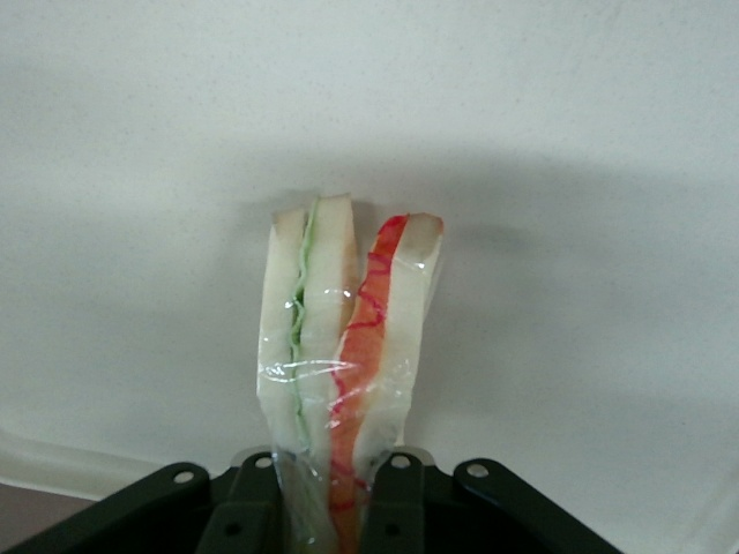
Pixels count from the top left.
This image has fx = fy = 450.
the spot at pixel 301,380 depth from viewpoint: 11.9 centimetres.
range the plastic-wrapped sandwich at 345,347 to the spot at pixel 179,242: 9.2 centimetres.
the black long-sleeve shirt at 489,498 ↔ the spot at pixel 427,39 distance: Black long-sleeve shirt not found.
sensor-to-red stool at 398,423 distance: No red stool in view.
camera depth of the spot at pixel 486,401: 19.5 centimetres.
